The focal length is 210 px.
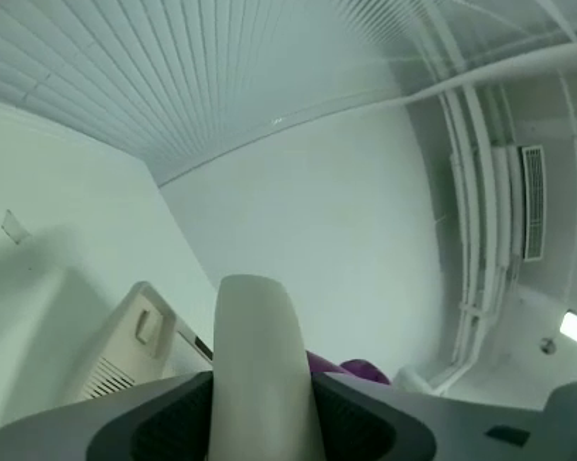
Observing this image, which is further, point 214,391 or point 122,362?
point 122,362

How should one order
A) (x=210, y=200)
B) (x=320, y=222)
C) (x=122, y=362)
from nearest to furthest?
(x=122, y=362)
(x=210, y=200)
(x=320, y=222)

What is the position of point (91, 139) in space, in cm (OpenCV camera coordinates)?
(-35.1, -18.5, 29.5)

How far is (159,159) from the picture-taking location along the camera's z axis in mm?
710

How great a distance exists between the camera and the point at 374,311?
5.570ft

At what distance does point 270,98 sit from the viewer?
0.69 m

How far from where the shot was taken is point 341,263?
59.29 inches

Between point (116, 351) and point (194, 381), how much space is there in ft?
0.28

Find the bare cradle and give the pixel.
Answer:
(133, 348)

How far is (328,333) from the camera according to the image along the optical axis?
5.202 ft

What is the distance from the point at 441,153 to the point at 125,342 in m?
2.37

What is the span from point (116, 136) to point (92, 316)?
0.45m

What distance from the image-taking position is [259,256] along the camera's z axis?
4.256ft

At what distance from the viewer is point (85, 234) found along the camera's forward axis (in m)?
0.20

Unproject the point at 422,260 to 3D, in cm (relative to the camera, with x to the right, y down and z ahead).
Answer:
(122.9, 24.2, 180.6)

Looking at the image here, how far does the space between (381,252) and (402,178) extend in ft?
1.96

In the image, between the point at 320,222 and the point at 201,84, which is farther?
the point at 320,222

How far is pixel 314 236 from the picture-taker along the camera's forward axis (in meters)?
1.39
